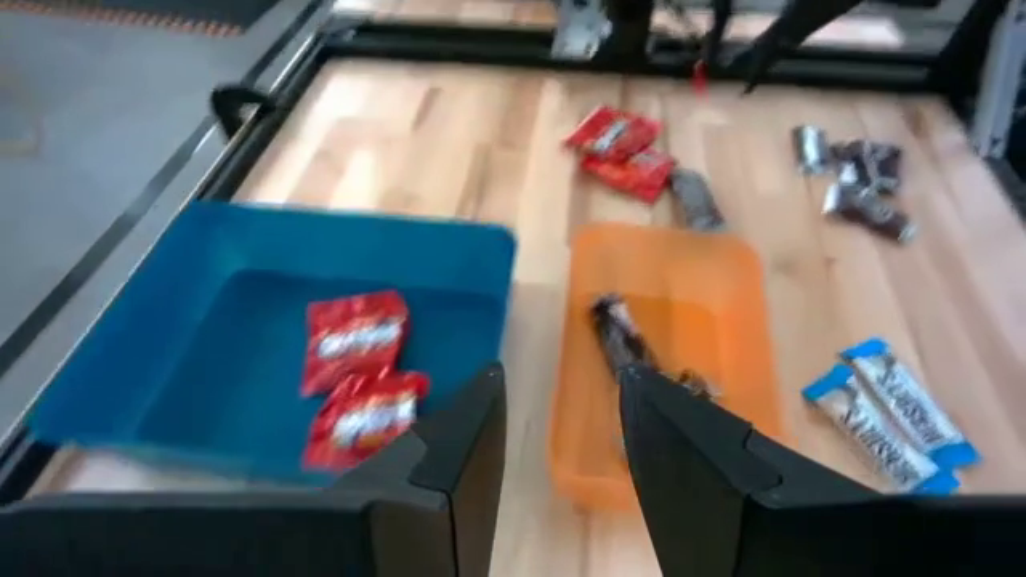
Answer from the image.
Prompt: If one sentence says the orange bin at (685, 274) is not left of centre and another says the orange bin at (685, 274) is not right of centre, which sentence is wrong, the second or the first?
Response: The second

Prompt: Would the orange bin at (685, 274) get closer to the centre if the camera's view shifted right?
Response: Yes

